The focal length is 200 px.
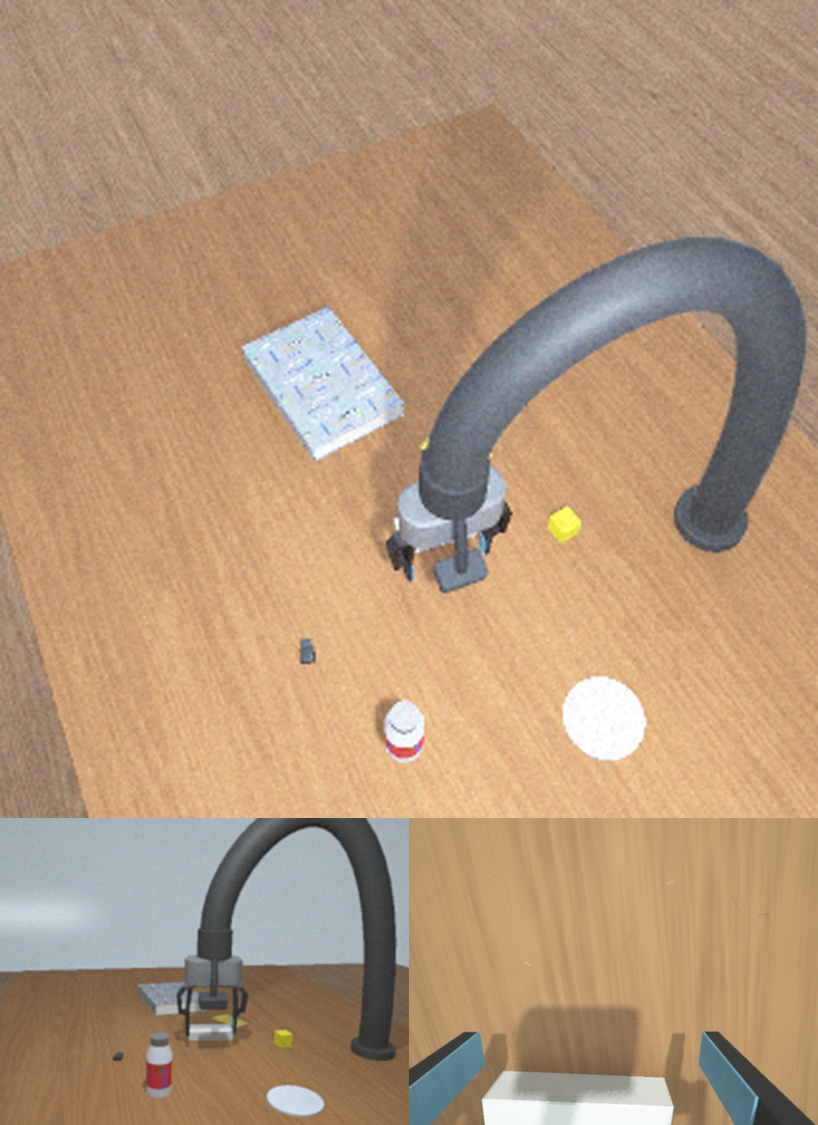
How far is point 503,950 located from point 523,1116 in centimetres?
8.6

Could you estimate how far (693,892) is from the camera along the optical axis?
0.101 metres

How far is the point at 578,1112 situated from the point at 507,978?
0.259 ft

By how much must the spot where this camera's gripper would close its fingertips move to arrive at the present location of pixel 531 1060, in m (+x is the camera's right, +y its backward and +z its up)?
(-0.040, -0.036, -0.021)

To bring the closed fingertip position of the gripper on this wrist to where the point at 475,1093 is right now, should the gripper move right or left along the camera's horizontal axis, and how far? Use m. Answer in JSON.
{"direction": "left", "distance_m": 0.077}

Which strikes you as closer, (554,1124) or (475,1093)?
(554,1124)

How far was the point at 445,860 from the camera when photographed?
9.8cm

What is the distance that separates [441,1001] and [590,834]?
0.390 feet

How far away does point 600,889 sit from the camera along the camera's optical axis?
0.101 metres

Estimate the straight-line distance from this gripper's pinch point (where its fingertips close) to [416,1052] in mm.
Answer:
114

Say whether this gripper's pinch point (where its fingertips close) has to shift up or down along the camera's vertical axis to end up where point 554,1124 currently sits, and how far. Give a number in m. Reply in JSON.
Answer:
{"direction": "down", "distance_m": 0.047}

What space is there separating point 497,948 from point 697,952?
0.105 m

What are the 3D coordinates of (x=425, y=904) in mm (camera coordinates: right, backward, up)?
(-94, -103, 34)

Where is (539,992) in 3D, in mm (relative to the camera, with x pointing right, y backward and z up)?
(-41, -113, -12)

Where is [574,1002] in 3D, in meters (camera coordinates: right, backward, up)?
(-0.022, -0.114, -0.018)

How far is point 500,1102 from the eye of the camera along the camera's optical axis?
10.3 centimetres

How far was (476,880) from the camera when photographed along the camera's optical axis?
100mm

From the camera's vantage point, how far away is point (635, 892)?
3.98 inches

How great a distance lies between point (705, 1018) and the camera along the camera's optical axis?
116mm

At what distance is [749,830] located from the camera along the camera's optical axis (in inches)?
3.74

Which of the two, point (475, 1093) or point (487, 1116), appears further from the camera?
point (475, 1093)

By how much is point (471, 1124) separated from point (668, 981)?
155mm

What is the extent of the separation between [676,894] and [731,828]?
3.7 centimetres

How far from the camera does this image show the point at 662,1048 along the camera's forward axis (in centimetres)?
12.0
